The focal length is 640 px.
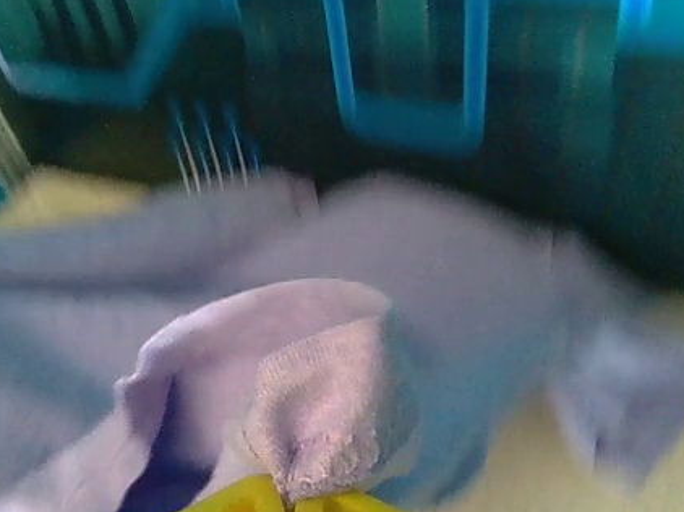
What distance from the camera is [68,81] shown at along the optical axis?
728mm

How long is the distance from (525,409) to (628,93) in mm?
249

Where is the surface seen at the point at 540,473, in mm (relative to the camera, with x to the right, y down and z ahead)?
(147, 162, 480)

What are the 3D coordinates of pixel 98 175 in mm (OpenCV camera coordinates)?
(-328, -108, 831)

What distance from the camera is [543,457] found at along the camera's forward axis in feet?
1.603

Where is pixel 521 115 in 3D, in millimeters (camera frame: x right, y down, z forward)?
(140, -110, 518)

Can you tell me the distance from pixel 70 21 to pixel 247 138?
9.05 inches

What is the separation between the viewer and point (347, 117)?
0.590m

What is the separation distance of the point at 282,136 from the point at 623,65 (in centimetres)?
31.2

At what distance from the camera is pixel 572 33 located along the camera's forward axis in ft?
1.507

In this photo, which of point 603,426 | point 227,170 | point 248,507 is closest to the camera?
point 248,507

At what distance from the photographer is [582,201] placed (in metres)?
0.546

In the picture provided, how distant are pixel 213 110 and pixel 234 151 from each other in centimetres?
5.0

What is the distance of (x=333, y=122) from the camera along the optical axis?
602mm

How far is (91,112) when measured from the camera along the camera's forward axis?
2.459 feet

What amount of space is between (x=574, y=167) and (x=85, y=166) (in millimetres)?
613

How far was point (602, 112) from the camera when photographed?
48.9 cm

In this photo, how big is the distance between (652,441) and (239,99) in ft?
1.532

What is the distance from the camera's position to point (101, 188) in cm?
82.0

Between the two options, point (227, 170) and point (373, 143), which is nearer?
point (373, 143)

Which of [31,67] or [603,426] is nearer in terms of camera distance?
[603,426]

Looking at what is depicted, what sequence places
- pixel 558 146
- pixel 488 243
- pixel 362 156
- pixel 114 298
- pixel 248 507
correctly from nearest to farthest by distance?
pixel 248 507 < pixel 114 298 < pixel 558 146 < pixel 488 243 < pixel 362 156

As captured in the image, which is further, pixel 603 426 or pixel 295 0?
pixel 295 0
